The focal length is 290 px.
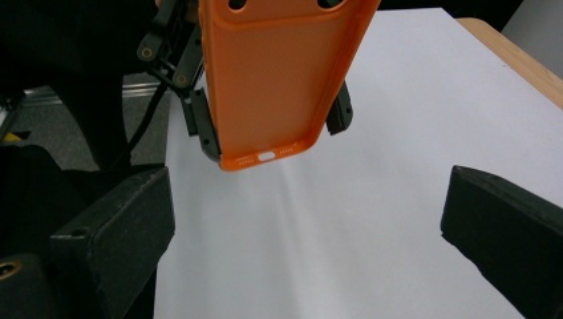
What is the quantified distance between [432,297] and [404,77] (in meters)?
0.296

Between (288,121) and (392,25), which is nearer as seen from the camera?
(288,121)

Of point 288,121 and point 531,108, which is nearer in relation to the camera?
point 288,121

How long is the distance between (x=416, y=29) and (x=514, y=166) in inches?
11.86

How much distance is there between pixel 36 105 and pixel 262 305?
1.513m

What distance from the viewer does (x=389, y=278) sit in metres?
0.232

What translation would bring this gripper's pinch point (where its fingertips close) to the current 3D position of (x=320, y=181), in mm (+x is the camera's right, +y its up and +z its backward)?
(31, -16, -177)

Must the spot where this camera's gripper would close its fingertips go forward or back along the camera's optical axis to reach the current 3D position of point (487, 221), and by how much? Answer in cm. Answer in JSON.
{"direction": "back", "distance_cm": 3.7}

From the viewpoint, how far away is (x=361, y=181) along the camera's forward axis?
0.955 ft

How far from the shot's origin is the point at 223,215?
0.260m

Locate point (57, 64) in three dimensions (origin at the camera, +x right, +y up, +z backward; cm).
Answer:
(-21.4, 9.1, -27.4)

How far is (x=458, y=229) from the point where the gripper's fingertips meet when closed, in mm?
54

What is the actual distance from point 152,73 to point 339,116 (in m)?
0.111

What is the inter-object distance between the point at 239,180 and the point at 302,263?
0.329 ft

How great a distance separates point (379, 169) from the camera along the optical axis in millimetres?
302

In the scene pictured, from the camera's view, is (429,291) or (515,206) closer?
(515,206)

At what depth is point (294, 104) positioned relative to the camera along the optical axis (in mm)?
172

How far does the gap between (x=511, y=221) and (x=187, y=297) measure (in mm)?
213

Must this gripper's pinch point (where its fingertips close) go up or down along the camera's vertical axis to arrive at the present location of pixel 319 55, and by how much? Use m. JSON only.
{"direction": "up", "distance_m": 0.059}

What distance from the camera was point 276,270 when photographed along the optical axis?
23.2cm

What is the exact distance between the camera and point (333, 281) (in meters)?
0.228

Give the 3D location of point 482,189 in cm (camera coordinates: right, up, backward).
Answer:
(5.4, -0.8, -7.6)

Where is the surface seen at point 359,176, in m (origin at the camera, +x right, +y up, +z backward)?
(0.080, -0.017, -0.296)

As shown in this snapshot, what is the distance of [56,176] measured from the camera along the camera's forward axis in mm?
294

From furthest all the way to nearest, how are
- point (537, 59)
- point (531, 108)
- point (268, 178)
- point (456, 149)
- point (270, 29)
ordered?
point (537, 59), point (531, 108), point (456, 149), point (268, 178), point (270, 29)

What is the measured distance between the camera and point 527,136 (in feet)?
1.126

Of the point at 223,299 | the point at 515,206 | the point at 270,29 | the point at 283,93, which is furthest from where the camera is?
the point at 223,299
